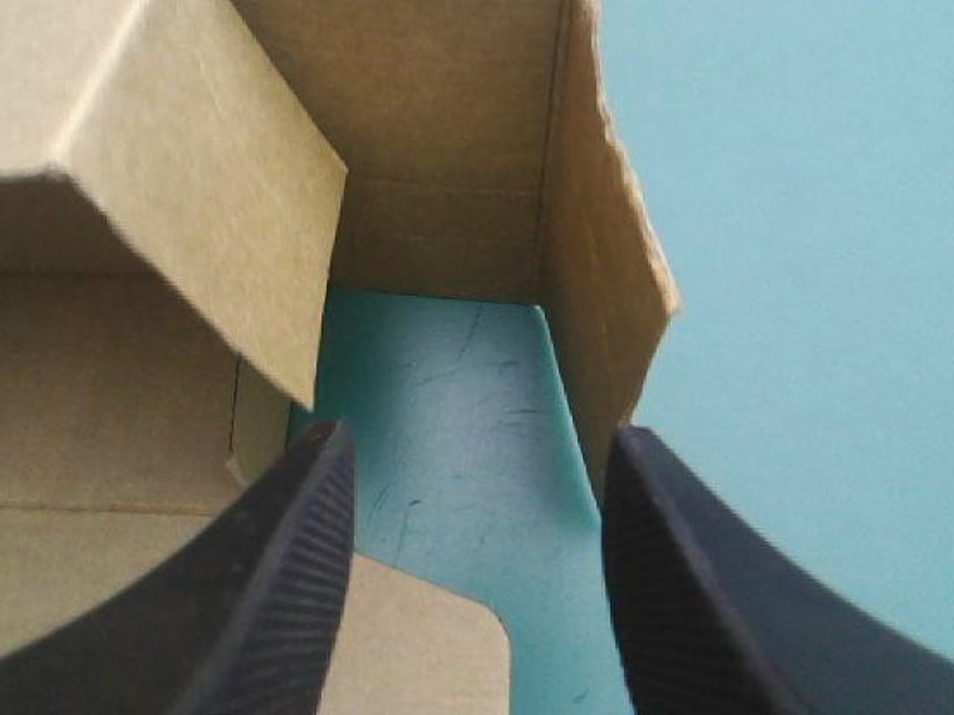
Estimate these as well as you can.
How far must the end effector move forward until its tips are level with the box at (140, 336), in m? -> That'd be 0.221 m.
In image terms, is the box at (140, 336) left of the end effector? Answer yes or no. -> yes
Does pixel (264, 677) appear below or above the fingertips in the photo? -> Pixel (264, 677) appears below the fingertips in the photo.
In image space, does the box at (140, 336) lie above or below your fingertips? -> In the frame, the box at (140, 336) is above the fingertips.
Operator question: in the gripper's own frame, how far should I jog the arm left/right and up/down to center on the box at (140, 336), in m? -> You'd move 0.140 m to the left and 0.083 m down.
